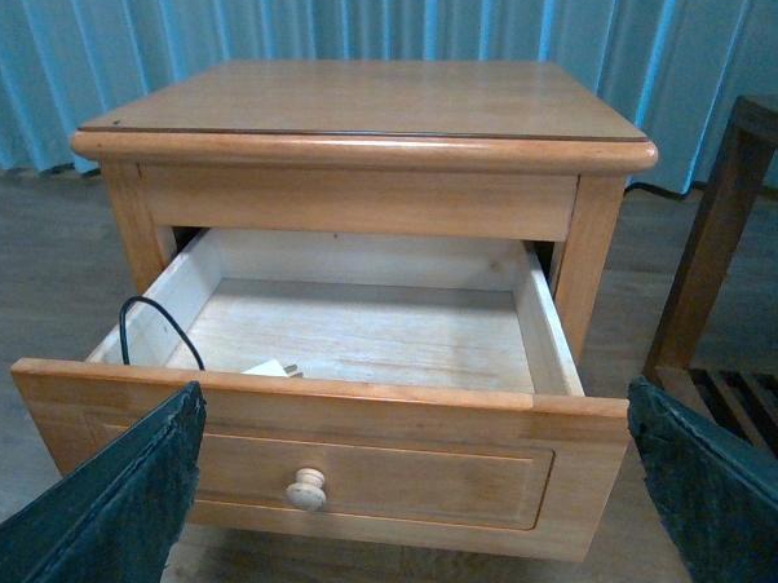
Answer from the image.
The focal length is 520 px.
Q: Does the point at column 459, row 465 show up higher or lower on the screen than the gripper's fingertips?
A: Lower
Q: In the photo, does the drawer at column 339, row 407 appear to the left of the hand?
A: Yep
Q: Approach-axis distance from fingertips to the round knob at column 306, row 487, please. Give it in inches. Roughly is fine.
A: 5
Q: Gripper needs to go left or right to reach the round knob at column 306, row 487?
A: left
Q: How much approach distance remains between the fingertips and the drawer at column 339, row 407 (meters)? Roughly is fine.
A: 0.14
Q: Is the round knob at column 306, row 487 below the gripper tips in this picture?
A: Yep
